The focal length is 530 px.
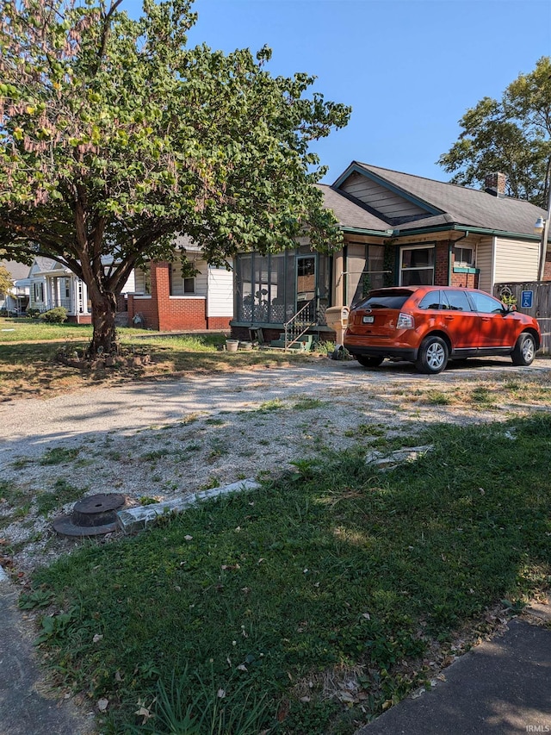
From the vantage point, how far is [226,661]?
7.60ft

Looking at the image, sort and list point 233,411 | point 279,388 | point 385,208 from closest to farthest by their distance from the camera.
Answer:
1. point 233,411
2. point 279,388
3. point 385,208

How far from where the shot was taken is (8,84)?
644 cm

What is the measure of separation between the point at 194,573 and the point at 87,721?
3.20 ft

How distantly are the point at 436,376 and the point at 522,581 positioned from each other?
7519 millimetres

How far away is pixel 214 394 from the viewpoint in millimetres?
8641

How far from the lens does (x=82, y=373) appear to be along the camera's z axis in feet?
34.6

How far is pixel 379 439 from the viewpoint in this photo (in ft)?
17.6

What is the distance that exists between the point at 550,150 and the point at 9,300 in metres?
45.7

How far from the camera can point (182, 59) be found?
923cm

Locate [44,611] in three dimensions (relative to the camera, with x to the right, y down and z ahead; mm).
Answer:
(-1230, 1297, 2842)

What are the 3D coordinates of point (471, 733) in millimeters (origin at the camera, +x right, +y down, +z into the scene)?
(733, 1370, 1999)

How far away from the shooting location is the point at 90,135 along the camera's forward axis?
22.0 feet

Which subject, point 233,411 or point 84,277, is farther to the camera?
point 84,277

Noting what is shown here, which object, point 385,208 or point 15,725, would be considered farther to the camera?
point 385,208

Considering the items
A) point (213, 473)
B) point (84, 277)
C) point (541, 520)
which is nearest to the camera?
point (541, 520)

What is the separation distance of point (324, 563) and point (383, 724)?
40.6 inches

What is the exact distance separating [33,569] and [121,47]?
8264mm

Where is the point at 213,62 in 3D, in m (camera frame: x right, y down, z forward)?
(-1.07, -5.23, 9.16)

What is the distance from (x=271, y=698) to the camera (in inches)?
84.5

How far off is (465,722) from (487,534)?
56.7 inches

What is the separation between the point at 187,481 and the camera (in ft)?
15.0

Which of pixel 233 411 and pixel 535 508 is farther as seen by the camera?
pixel 233 411
